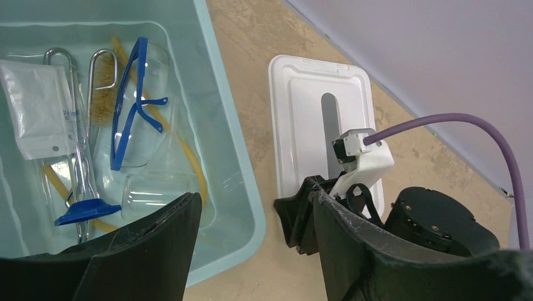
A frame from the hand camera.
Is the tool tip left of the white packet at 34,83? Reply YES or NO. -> NO
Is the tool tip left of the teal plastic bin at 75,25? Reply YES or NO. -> NO
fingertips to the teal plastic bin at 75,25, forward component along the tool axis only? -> approximately 21.4 cm
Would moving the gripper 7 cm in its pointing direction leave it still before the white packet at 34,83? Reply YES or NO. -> YES
